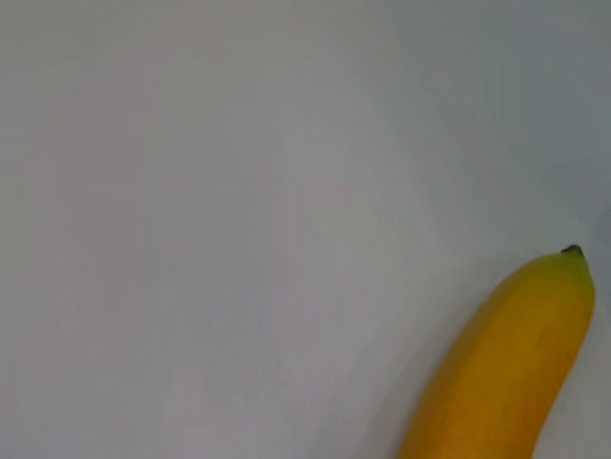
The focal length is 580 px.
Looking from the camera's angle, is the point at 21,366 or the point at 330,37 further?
the point at 330,37

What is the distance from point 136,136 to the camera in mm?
277

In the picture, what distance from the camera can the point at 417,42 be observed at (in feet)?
1.030

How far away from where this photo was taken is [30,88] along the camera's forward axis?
0.287 meters

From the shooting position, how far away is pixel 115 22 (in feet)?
0.993

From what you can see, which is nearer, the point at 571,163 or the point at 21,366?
the point at 21,366

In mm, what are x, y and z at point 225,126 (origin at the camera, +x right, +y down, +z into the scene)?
(-36, -51, 284)

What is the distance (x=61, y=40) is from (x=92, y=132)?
59 millimetres

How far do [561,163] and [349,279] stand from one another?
12.9 centimetres

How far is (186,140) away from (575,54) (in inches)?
8.61

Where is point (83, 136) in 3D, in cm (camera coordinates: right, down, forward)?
(-10.1, -4.5, 27.5)

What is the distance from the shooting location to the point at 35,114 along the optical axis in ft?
0.918

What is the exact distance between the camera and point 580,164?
29.2 centimetres

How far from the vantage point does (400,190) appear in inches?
10.78

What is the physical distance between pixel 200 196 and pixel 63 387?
0.097 metres

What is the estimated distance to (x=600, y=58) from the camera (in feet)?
1.071

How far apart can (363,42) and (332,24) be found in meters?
0.019

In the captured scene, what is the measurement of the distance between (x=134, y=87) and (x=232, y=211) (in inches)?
3.41

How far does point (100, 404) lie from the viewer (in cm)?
21.7

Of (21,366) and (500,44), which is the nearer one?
(21,366)

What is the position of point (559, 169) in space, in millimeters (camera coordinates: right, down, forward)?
(129, -31, 289)
